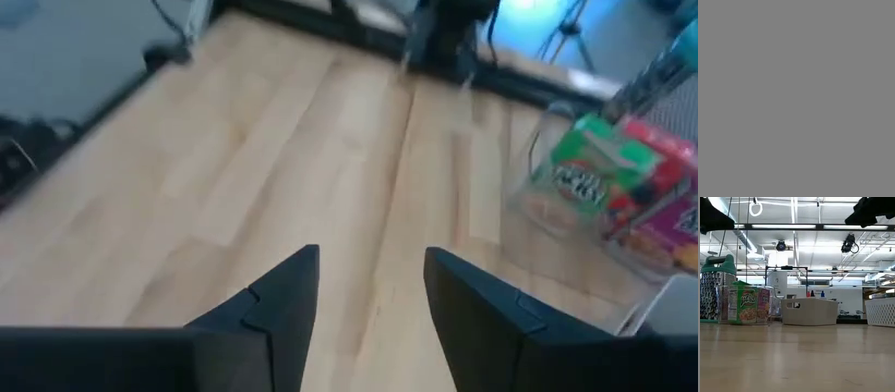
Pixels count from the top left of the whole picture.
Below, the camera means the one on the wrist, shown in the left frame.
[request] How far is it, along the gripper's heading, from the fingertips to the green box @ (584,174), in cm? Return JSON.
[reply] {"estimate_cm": 23.8}
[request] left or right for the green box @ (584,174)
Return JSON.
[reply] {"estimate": "right"}
